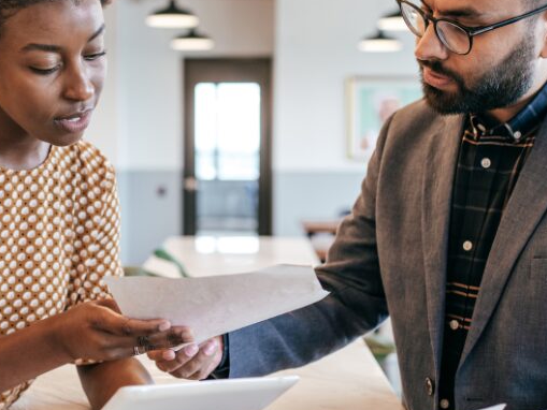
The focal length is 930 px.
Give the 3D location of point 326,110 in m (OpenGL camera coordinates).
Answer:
(0.61, 1.10, -10.85)

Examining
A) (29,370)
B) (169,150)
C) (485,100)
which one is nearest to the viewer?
(29,370)

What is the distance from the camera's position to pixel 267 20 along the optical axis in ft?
37.7

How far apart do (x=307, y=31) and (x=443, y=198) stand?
957 centimetres

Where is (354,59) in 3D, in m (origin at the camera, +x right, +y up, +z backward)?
(0.93, 1.68, -10.81)

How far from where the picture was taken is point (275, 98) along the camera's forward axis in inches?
430

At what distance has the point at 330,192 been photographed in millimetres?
10882

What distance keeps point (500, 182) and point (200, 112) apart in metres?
10.2

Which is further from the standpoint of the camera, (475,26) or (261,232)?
(261,232)

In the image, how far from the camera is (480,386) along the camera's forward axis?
1.35 metres

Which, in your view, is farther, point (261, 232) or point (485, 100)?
point (261, 232)

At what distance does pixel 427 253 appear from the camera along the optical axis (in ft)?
4.84

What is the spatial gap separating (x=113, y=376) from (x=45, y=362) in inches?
9.7

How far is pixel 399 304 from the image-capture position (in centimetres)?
152

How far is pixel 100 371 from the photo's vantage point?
144 cm

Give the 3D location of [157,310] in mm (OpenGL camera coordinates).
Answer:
(-143, -130, -1134)

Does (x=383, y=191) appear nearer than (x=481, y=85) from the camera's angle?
No

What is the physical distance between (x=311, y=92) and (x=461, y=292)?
9.48 metres

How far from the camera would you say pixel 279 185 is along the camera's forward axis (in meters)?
10.9

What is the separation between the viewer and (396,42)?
28.1ft

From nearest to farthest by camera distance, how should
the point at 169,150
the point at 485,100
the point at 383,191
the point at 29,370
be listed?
the point at 29,370 → the point at 485,100 → the point at 383,191 → the point at 169,150

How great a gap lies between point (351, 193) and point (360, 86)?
1.24 meters

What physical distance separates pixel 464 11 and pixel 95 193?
2.12ft
